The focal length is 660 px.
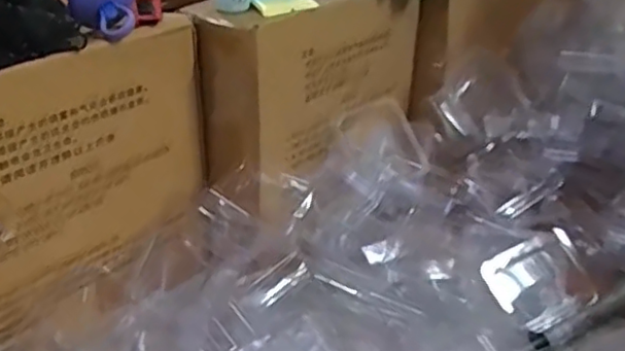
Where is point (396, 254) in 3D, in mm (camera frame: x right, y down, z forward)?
(77, 76, 671)

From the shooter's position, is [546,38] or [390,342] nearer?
[390,342]

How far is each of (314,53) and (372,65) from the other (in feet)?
0.392

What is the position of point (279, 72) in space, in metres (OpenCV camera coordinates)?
(-0.032, -0.096, 0.624)

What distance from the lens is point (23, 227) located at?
0.518 meters

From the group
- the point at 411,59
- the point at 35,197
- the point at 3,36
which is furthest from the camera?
the point at 411,59

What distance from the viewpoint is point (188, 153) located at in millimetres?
642

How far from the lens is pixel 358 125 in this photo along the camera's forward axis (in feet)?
2.406

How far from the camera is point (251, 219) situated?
0.642m

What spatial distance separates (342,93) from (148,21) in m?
0.231

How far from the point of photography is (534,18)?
853 millimetres

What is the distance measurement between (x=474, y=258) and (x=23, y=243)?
0.419 metres

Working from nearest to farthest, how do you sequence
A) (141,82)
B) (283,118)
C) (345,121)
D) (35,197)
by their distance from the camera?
(35,197) → (141,82) → (283,118) → (345,121)

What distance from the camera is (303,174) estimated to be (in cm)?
69.5

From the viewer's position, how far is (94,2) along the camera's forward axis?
1.775ft

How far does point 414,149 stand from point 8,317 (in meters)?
0.437

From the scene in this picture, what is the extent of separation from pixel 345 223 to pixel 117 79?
0.869ft

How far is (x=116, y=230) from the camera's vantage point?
60.5cm

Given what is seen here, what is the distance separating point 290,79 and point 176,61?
11.3cm

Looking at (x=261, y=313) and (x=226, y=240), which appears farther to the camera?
(x=226, y=240)

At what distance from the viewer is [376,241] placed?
67.4 centimetres

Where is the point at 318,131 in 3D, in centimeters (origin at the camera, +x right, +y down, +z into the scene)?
(0.4, -4.6, 70.4)

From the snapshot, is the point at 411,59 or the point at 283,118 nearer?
the point at 283,118
